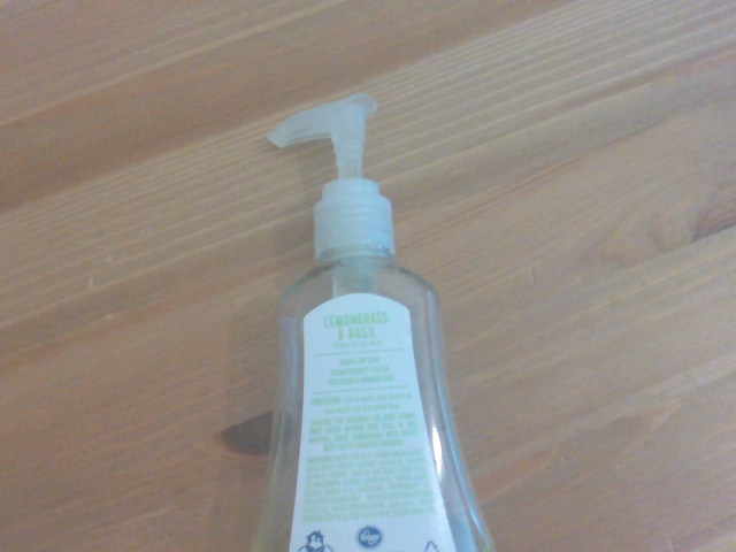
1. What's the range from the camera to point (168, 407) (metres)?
0.241
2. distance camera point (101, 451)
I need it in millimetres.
237
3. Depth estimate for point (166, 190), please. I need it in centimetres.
26.2
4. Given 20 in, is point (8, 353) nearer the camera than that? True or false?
True.
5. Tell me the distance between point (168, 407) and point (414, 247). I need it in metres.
0.103
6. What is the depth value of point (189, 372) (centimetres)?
24.4
